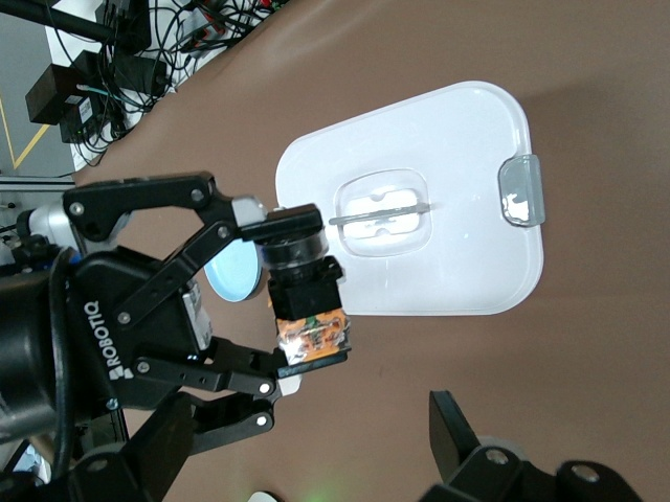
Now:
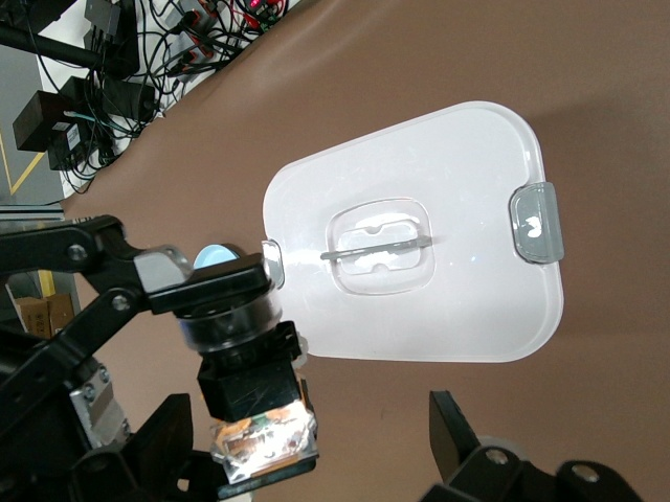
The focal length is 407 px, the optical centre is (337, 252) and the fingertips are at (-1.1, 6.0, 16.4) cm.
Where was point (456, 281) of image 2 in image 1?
[450, 243]
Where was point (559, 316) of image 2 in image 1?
[539, 273]
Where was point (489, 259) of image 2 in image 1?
[479, 223]
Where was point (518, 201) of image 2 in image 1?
[506, 171]
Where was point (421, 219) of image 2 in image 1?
[420, 187]
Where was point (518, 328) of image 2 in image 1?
[502, 284]
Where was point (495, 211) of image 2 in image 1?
[486, 180]
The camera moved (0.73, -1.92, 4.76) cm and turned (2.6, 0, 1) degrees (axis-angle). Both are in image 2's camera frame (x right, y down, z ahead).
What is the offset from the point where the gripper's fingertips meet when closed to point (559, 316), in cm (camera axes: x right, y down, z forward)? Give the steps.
In image 1: (539, 273)
Lens distortion: small
With the camera's turn undone = (539, 273) rotated by (-2.6, 0, -1) degrees = (540, 288)
Disparity in y = 288 − 316 = -28 px
Pixels from centre = 288 − 252 = 36 px
Depth = (focal length × move down − pixels from centre × move ahead) ÷ disparity = (407 × (-1.92) − 36 × 4.76) ÷ (-28) = (-781.44 − 171.36) ÷ (-28) = -952.8 ÷ (-28) = 34.0 cm
Right of the camera ≈ 18.8 cm
Down from the camera ≈ 5.4 cm
From the fingertips = (right, down, depth) − fingertips = (18.8, 5.4, 34.0) − (-1.1, 6.0, 16.4) = (19.9, -0.6, 17.6) cm
Between the fingers? no
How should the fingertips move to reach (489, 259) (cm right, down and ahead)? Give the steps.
In image 1: (479, 223)
Lens distortion: small
With the camera's turn undone = (479, 223) rotated by (-2.6, 0, -1) degrees = (478, 239)
Disparity in y = 239 − 259 = -20 px
Pixels from centre = 239 − 252 = -13 px
Depth = (focal length × move down − pixels from centre × move ahead) ÷ disparity = (407 × (-1.92) − (-13) × 4.76) ÷ (-20) = (-781.44 − (-61.88)) ÷ (-20) = -719.56 ÷ (-20) = 36.0 cm
Right of the camera = (x − centre x) × depth ÷ focal length = (489 − 337) × 36.0 ÷ 407 = 13.4 cm
Down from the camera = (y − centre y) × depth ÷ focal length = (259 − 252) × 36.0 ÷ 407 = 0.6 cm
From the fingertips = (right, down, depth) − fingertips = (13.4, 0.6, 36.0) − (-1.1, 6.0, 16.4) = (14.5, -5.4, 19.6) cm
Between the fingers? no
